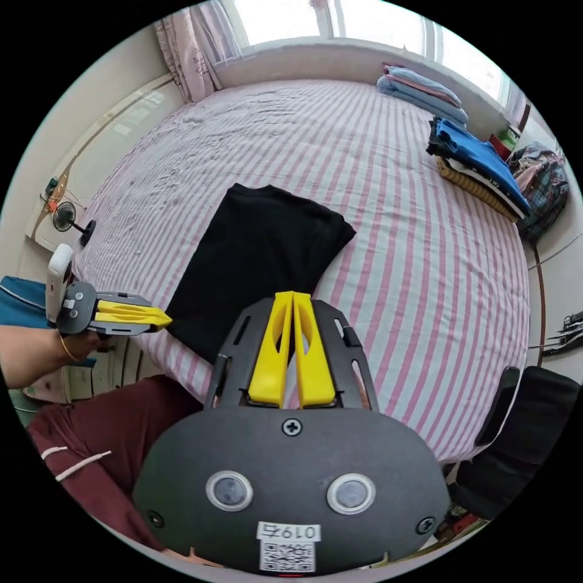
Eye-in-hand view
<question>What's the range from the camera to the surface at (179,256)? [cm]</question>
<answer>35.7 cm</answer>
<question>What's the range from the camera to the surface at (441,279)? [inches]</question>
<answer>10.1 in</answer>
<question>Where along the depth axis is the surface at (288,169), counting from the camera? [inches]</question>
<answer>15.0 in</answer>
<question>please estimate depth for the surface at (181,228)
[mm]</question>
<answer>381 mm</answer>
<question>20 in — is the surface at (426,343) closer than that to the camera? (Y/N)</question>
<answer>Y</answer>
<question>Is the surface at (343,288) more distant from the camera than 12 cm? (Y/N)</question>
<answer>Y</answer>
